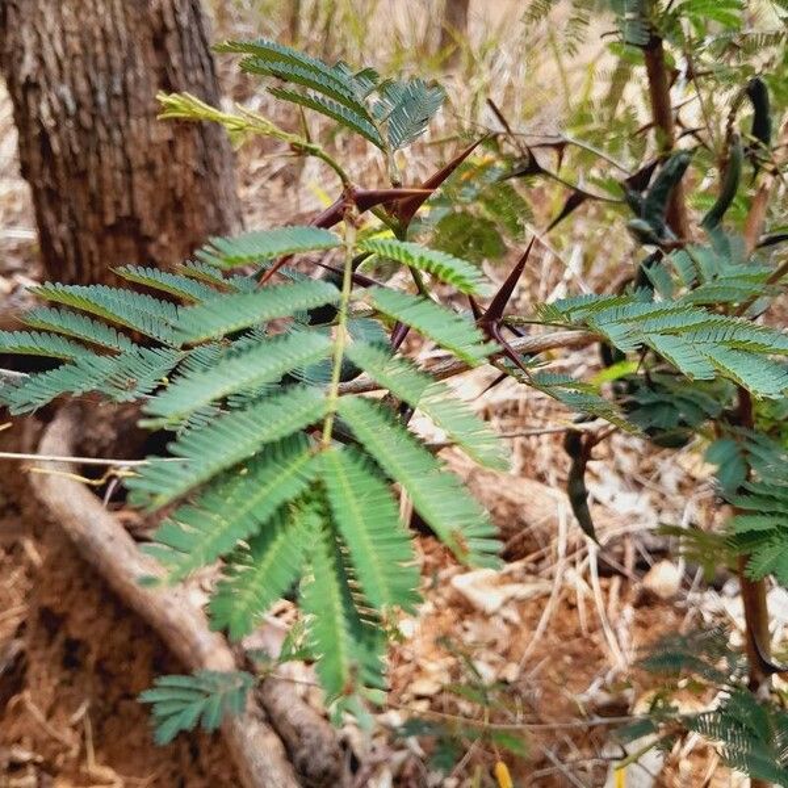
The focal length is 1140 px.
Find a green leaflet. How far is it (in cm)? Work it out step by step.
Position in the image: (226, 444)
Endpoints: (134, 494), (321, 392)
Span in the image = √((321 - 134)² + (494 - 392)²) = 213 px
Real span ≈ 3.8 cm
Distance from the camera = focal length × real span / span in the image = 1140 × 3.8 / 213 = 20.3 cm
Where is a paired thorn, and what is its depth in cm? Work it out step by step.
Position in the image: (499, 306)
Endpoints: (503, 353), (532, 238)
Span in the image = √((532 - 503)² + (353 - 238)²) = 119 px
Real span ≈ 2.6 cm
Distance from the camera = focal length × real span / span in the image = 1140 × 2.6 / 119 = 24.9 cm
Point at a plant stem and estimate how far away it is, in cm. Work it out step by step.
Position in the image: (342, 326)
Endpoints: (326, 447), (350, 208)
Span in the image = √((350 - 326)² + (447 - 208)²) = 240 px
Real span ≈ 4.7 cm
Distance from the camera = focal length × real span / span in the image = 1140 × 4.7 / 240 = 22.3 cm
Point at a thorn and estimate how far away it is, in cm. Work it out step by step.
Position in the image: (432, 184)
Endpoints: (397, 217), (487, 134)
Span in the image = √((487 - 397)² + (217 - 134)²) = 122 px
Real span ≈ 2.7 cm
Distance from the camera = focal length × real span / span in the image = 1140 × 2.7 / 122 = 25.2 cm
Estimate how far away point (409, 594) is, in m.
0.19
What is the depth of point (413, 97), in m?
0.29
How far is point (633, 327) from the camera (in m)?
0.26
